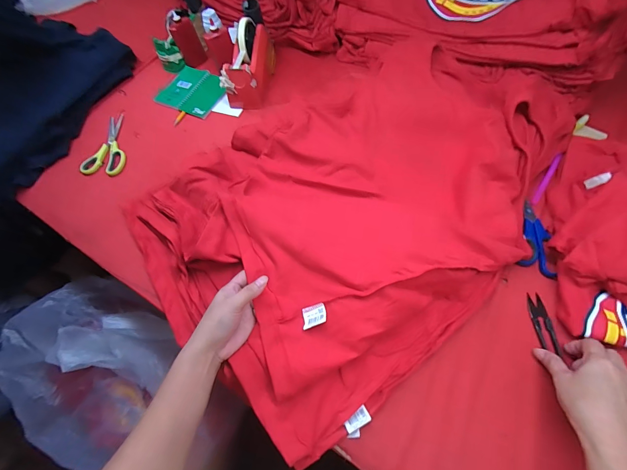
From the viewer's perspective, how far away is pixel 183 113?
699mm

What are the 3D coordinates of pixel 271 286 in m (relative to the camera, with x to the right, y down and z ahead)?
(-0.060, 0.075, 0.432)

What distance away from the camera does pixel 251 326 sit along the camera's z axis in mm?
415

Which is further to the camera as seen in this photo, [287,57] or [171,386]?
[287,57]

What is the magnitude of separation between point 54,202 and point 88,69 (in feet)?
1.276

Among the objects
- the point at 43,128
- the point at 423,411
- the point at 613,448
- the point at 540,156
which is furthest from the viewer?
the point at 43,128

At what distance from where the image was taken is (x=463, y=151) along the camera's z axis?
0.492 m

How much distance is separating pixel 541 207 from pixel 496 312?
21.6 cm

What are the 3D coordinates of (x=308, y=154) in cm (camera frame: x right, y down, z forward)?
(-1.0, -14.3, 53.4)

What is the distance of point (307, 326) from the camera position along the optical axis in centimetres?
40.0

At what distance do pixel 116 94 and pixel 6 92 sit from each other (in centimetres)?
22.4

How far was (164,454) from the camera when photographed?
312 millimetres

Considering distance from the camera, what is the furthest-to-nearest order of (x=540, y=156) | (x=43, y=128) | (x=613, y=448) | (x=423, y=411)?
1. (x=43, y=128)
2. (x=540, y=156)
3. (x=423, y=411)
4. (x=613, y=448)

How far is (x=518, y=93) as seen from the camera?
47.3cm

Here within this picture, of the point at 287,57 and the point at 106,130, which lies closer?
the point at 106,130

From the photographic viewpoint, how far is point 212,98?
2.335ft

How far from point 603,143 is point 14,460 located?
191.8cm

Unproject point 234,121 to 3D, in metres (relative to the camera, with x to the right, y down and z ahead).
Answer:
(-0.176, -0.254, 0.671)

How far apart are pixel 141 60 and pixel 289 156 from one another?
1.959ft

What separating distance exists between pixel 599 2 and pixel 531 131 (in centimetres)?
18.6

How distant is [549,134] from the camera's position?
0.485 meters

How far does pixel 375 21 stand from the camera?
0.653m
